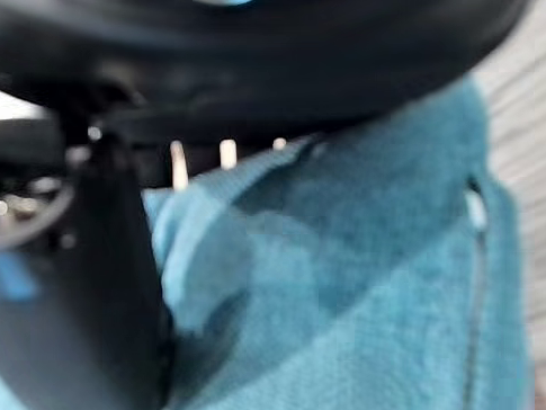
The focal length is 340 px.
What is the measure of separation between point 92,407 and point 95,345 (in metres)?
0.018

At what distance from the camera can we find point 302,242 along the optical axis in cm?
8.7

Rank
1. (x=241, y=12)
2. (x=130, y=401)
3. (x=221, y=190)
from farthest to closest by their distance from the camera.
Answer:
(x=221, y=190) → (x=130, y=401) → (x=241, y=12)

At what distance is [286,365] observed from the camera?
0.080m

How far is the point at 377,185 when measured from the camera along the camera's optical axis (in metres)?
0.088

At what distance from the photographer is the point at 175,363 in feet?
0.270

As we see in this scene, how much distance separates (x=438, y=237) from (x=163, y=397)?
0.077 meters

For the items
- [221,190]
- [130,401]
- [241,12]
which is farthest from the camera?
[221,190]

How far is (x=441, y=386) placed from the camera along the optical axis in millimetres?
76

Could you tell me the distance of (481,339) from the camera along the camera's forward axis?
0.079 m

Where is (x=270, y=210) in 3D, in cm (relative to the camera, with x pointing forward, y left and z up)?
(8.9, 0.1, -0.1)

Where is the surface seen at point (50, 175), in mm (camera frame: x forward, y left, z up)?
(58, 40, 5)

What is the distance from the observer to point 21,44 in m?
0.048

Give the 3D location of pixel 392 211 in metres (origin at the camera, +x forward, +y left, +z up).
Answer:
(0.087, -0.030, -0.002)

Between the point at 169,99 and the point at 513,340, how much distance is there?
9.3cm

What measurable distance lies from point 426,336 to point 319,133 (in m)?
0.053

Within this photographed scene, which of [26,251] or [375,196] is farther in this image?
[375,196]

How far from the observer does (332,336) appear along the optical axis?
0.082 m

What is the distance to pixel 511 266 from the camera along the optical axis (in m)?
0.087

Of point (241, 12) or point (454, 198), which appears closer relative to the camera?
point (241, 12)

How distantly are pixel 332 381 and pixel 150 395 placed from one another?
42 mm

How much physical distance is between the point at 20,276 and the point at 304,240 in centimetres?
6.0

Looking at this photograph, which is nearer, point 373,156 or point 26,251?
point 26,251
